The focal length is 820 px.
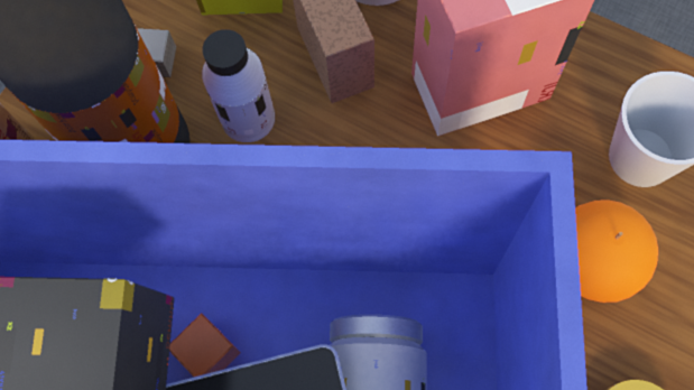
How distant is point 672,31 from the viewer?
54.72 inches

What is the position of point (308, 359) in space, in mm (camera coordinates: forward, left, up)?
(530, 24, -105)

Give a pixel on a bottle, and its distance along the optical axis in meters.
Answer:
[237, 86], 0.585 meters

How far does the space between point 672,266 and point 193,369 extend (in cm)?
36.2

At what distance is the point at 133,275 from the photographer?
63.2cm

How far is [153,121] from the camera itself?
1.893 feet

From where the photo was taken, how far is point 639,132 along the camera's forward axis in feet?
2.15

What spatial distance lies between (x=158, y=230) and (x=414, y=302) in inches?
7.78

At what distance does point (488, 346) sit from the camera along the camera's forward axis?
60.5 cm

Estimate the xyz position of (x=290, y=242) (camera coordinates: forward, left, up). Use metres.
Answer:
(0.559, 0.038, -0.032)

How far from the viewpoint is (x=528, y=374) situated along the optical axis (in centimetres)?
46.8

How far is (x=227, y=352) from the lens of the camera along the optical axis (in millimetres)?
577

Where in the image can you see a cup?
[665,128]

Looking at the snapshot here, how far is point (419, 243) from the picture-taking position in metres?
0.55
